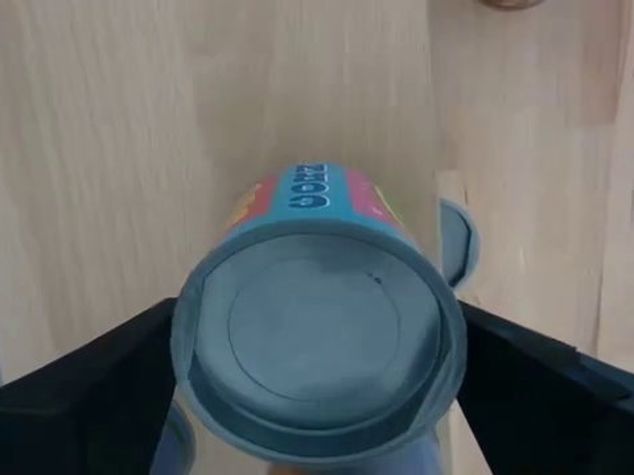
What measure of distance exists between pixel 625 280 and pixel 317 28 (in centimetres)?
28.1

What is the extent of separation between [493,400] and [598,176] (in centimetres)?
25.8

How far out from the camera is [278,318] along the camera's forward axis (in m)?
0.093

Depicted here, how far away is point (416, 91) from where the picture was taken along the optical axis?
0.470ft

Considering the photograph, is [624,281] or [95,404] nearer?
[95,404]

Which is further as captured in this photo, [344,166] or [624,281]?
[624,281]

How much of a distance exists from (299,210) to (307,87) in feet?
0.239

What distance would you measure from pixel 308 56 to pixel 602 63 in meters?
0.222

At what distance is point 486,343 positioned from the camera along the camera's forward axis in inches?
3.50

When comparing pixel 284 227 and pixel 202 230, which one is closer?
pixel 284 227

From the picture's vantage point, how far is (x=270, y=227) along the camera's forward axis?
0.264ft

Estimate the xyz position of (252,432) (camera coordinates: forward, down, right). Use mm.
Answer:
(96, 44, -15)

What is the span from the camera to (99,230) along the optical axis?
0.521ft

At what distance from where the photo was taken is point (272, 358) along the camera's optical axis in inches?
3.75

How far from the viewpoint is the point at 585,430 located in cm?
6.7

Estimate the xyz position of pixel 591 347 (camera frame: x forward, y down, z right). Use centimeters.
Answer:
(32.0, 7.7, 19.1)

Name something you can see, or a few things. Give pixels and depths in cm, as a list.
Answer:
- blue-topped can (315, 329): 9.4 cm

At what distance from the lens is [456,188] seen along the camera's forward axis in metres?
0.296
